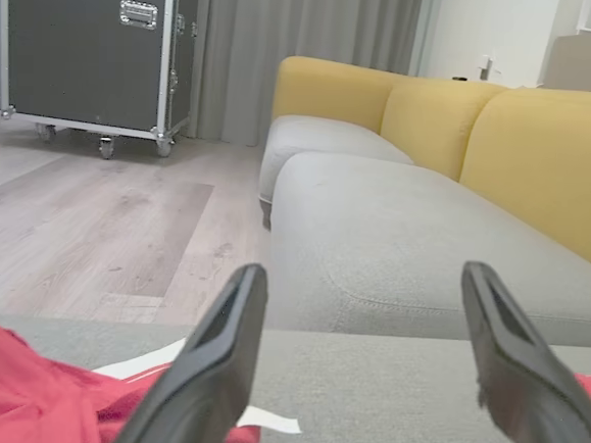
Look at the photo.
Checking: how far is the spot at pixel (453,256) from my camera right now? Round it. Approximately 73 centimeters.
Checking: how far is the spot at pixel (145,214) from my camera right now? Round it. Approximately 184 centimeters.
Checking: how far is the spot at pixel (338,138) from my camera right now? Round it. Approximately 203 centimeters.
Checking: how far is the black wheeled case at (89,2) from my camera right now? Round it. Approximately 235 centimeters.
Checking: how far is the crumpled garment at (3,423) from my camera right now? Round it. Approximately 24 centimeters.
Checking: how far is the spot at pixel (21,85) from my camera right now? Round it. Approximately 243 centimeters.
